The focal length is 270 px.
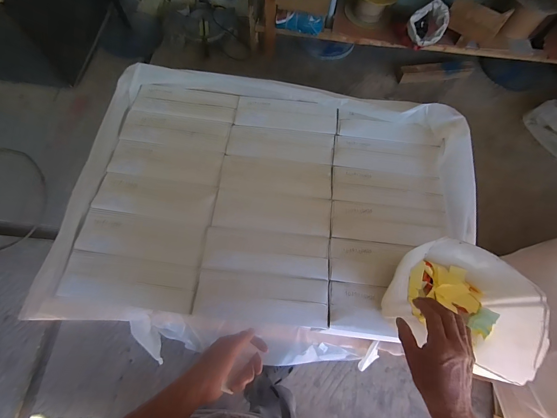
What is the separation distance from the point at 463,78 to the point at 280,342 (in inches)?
86.10

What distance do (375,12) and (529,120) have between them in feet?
4.371

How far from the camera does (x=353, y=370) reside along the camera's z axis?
1.303 meters

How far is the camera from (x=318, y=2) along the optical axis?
63.45 inches

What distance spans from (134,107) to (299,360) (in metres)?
1.157

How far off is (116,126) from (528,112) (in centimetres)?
260.2

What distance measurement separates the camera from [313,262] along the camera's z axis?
698mm

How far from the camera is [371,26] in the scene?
1872 millimetres

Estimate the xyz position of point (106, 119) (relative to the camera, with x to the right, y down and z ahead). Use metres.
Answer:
(-0.505, -0.263, 0.807)

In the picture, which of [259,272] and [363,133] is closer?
[259,272]

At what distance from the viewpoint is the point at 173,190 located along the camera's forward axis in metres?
0.776

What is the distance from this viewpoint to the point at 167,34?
193.4 cm

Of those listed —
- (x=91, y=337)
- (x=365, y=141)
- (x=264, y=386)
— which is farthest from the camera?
(x=91, y=337)

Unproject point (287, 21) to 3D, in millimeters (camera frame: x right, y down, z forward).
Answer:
(55, -1156, 1696)

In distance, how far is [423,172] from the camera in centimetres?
77.7

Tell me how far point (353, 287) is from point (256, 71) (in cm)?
179.3

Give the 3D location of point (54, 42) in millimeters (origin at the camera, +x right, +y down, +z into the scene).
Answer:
(-1325, -983, 1625)

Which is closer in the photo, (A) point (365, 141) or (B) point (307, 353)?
(A) point (365, 141)

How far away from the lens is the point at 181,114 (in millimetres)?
838

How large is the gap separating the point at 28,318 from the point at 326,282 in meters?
0.683

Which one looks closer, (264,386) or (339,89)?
(264,386)

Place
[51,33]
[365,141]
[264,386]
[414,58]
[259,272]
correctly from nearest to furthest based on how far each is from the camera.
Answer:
[259,272] < [365,141] < [264,386] < [51,33] < [414,58]

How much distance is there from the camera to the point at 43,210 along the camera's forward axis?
5.223 ft
